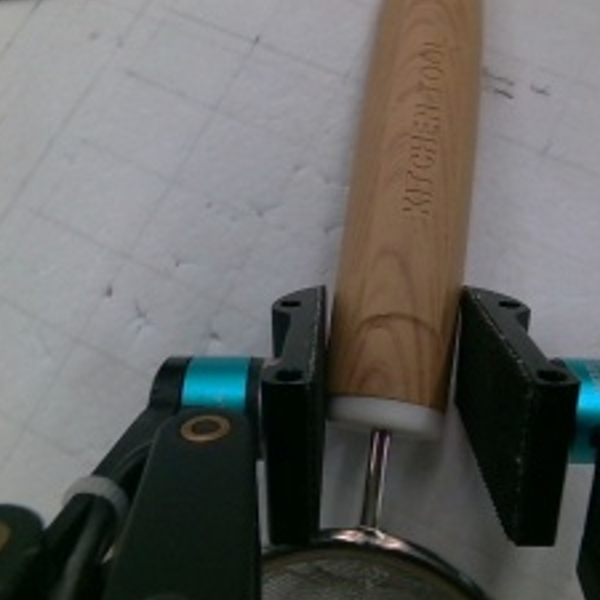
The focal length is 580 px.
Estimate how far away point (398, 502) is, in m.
0.107
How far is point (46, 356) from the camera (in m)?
0.118
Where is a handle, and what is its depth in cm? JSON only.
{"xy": [414, 190], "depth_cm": 9.3}
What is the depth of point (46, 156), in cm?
13.0
